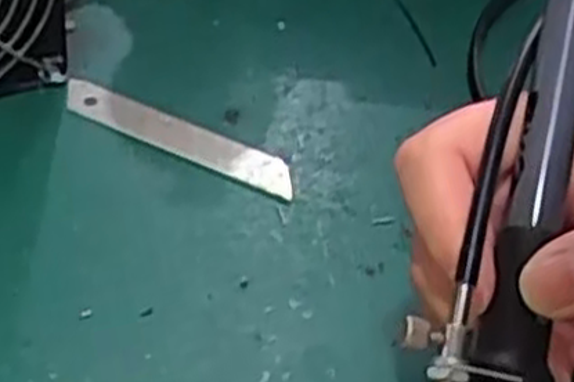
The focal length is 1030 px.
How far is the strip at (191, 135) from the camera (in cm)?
41.0
